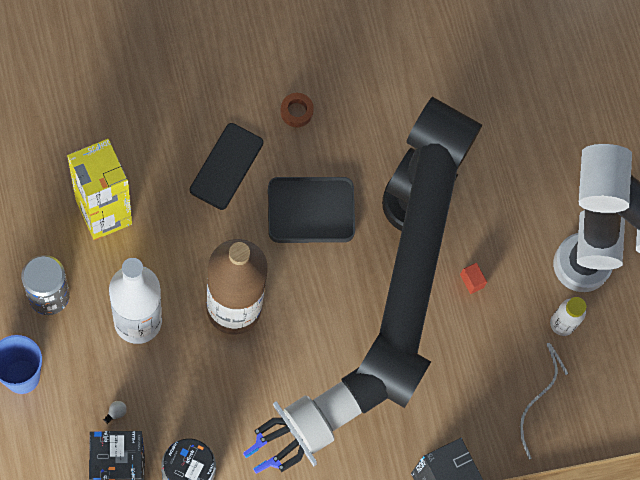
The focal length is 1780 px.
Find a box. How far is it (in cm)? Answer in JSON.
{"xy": [116, 455], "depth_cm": 257.0}
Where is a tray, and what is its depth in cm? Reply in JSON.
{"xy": [311, 210], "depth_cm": 290.6}
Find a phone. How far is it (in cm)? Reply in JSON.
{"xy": [226, 166], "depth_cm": 291.2}
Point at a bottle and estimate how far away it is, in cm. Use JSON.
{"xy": [136, 302], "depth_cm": 262.5}
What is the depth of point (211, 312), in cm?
278.1
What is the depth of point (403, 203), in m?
2.860
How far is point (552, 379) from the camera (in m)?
2.851
